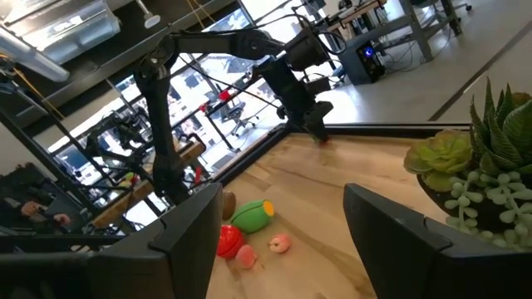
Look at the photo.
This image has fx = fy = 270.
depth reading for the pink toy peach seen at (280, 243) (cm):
39.3
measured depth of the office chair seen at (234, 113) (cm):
448.6
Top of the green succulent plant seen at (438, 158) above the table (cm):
8.5
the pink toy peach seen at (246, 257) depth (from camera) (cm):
40.4
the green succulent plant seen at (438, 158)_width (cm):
4.9
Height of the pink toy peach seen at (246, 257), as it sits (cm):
2.1
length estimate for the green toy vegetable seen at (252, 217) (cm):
7.4
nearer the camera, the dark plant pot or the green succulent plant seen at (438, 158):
dark plant pot
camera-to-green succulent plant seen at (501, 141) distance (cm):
19.9
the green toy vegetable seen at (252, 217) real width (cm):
4.6
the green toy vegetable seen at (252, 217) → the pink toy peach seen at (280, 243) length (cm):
8.2
